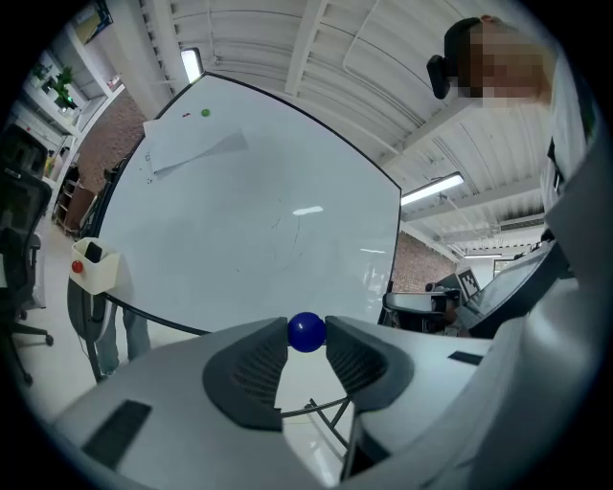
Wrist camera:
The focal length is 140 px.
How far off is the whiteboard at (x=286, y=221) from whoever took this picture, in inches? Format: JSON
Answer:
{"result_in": 19.7}
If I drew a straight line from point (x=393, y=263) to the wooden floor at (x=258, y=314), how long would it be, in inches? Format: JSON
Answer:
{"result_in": null}
